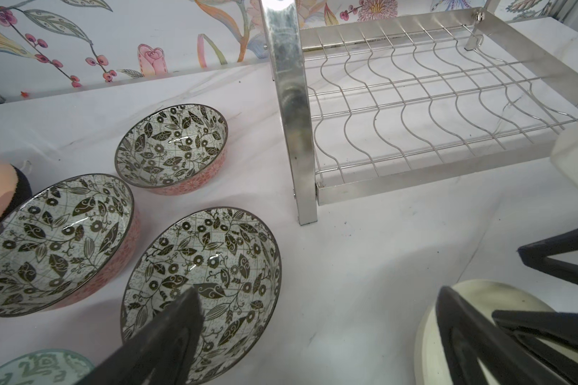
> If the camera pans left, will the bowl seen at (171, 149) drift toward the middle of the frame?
yes
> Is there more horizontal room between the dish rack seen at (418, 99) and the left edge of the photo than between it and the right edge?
yes
